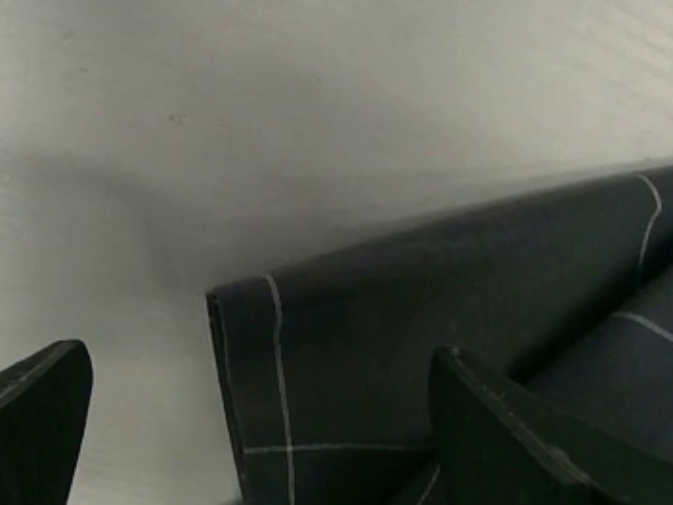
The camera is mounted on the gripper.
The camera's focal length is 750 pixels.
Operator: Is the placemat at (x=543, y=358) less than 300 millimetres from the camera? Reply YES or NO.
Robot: YES.
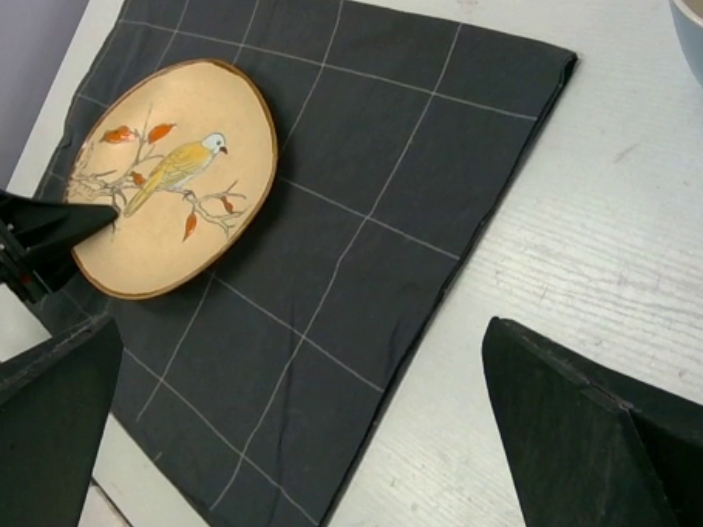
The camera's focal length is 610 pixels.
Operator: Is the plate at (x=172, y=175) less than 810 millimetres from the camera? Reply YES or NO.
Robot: YES.
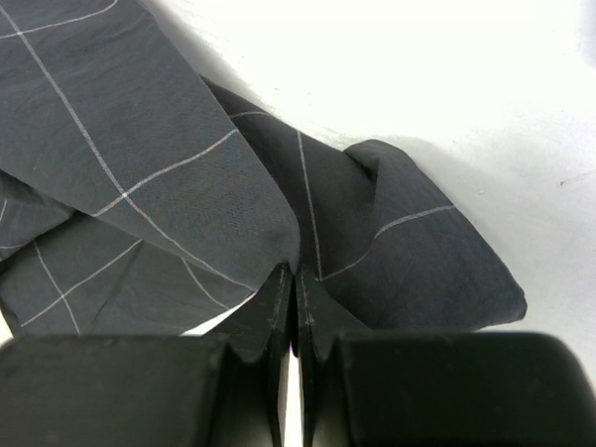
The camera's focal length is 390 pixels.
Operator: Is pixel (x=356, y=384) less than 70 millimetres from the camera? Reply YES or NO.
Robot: YES.
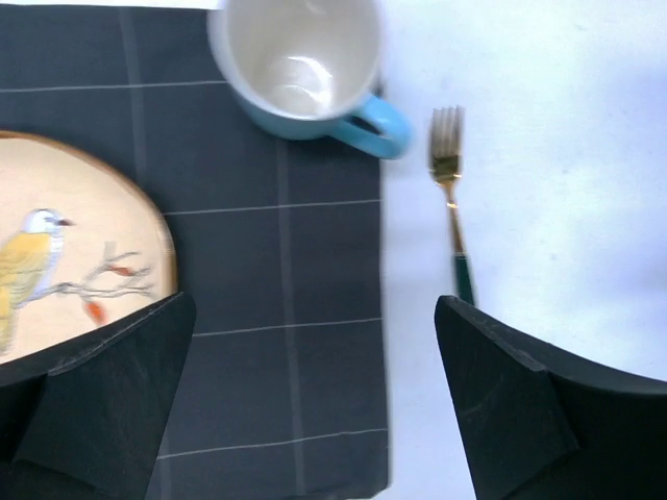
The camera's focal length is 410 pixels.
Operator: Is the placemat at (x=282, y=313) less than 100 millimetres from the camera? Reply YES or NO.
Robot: NO.
